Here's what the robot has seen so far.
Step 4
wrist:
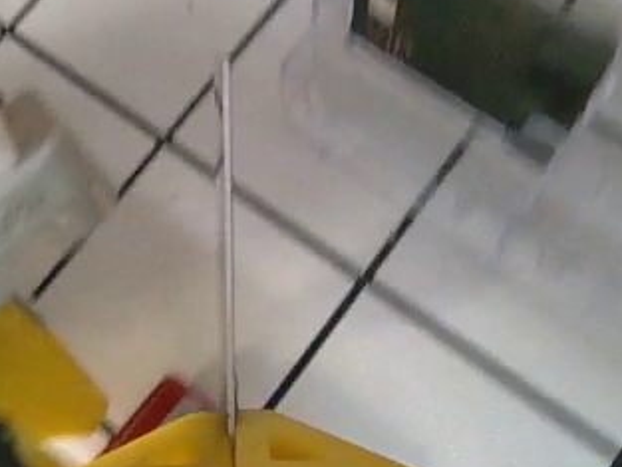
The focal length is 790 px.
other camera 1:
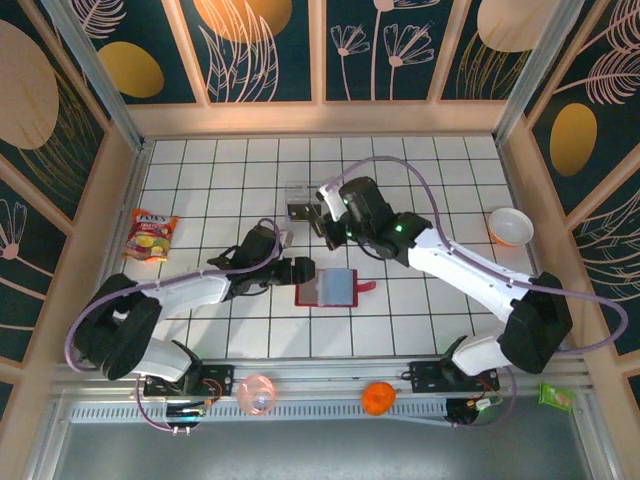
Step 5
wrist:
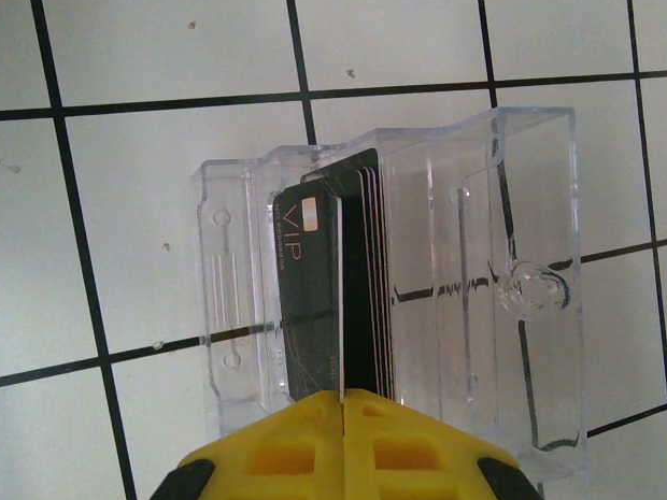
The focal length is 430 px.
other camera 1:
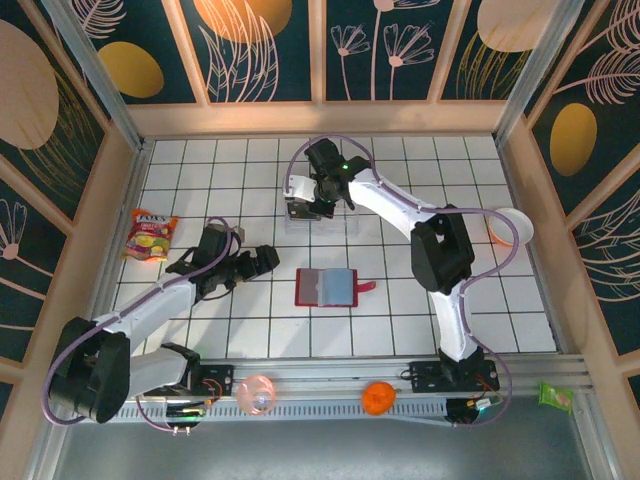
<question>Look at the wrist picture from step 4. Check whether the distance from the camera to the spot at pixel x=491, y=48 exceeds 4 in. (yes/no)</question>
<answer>yes</answer>
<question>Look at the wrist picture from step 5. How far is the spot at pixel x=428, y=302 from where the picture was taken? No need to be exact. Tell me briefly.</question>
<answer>Close to 8 in.</answer>
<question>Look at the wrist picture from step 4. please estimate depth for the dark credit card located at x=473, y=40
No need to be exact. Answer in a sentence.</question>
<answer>The camera is 10 in from the dark credit card located at x=473, y=40.</answer>
